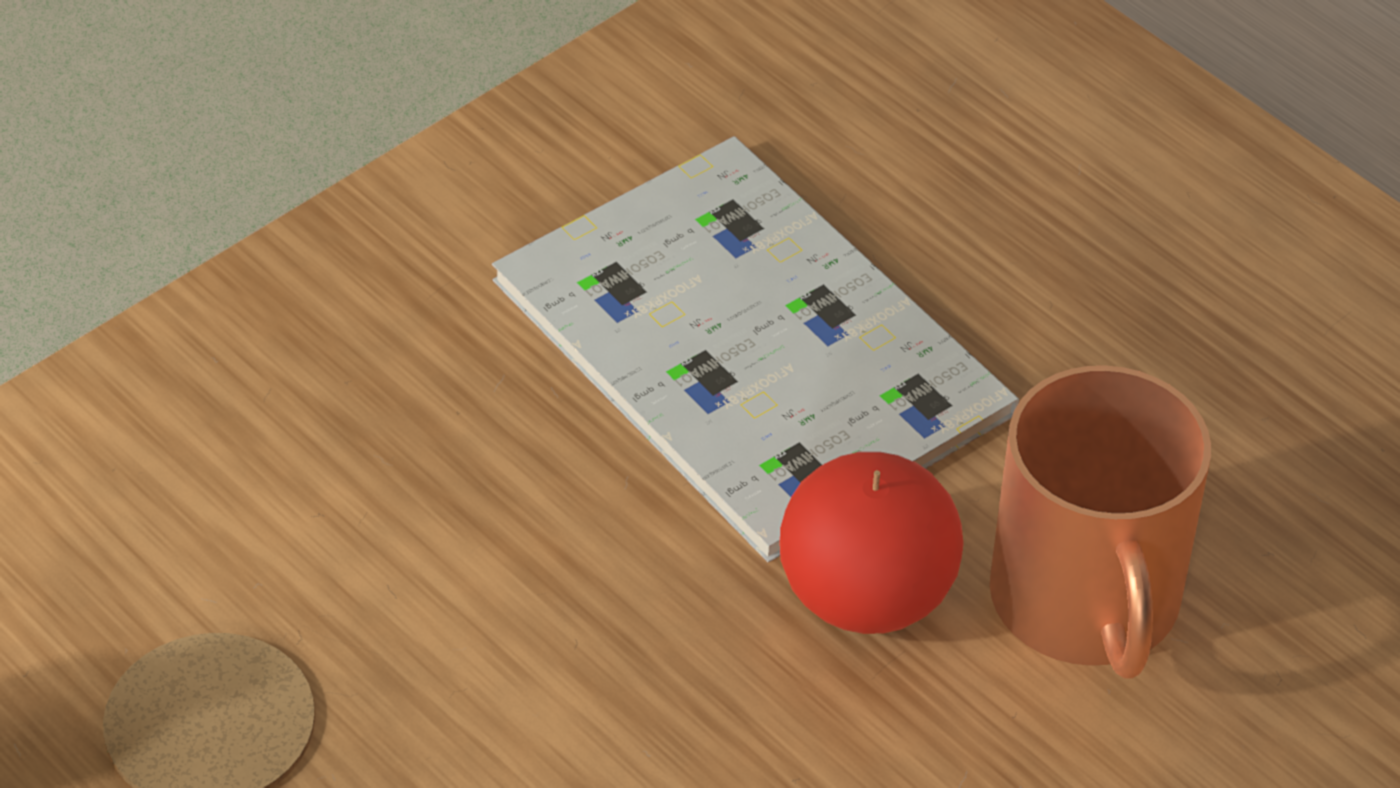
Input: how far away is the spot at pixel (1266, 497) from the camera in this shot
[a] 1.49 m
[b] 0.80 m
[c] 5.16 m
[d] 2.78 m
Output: a
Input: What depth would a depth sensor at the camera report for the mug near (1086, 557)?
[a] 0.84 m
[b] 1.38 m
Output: b
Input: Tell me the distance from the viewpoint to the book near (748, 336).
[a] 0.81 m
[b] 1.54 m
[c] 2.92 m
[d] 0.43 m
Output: b
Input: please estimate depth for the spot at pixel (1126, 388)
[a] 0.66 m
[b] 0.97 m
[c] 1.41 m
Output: c
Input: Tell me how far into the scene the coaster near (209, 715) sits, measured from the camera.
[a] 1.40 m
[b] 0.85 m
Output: a
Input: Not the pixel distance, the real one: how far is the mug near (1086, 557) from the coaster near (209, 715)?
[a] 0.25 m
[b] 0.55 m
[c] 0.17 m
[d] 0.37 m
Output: d
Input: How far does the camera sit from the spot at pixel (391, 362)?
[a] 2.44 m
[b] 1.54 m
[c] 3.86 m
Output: b
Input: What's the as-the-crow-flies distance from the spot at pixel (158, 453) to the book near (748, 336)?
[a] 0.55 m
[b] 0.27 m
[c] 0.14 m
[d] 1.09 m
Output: b
